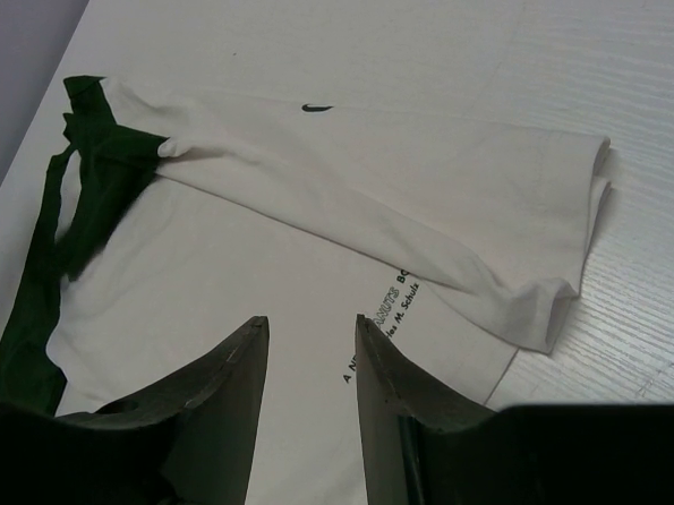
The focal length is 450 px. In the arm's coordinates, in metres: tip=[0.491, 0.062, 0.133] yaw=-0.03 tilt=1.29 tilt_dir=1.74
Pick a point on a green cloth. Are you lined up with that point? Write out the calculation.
Green cloth: at (119, 155)
Going straight down, the gripper lands at: (438, 369)
Gap right in the image ≈ -0.321 m
Gap up in the image ≈ 0.244 m
Image right, in the arm's axes = (cos(yaw), sin(yaw)) = (cos(-0.03), sin(-0.03)) = (1.000, -0.030)
Image up, in the arm's axes = (-sin(yaw), cos(yaw)) = (0.030, 1.000)
Move = gap right × image right + gap up × image up = -0.321 × (1.000, -0.030) + 0.244 × (0.030, 1.000) = (-0.314, 0.254) m
Goal = tip + move = (0.491, 0.062) + (-0.314, 0.254) = (0.177, 0.316) m
Distance to move = √((-0.314)² + 0.254²) = 0.404 m
Lined up (within 0.02 m)? 0.404 ≥ 0.02, so no
